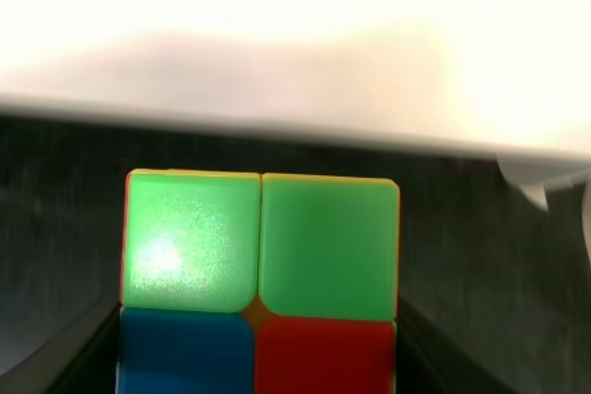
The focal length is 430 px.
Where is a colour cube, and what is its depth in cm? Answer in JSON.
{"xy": [260, 274], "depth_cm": 8.5}
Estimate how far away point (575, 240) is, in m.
0.31
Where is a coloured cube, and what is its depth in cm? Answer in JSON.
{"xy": [330, 215], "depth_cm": 8.5}
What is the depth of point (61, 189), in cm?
24.9
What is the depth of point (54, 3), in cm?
19.1
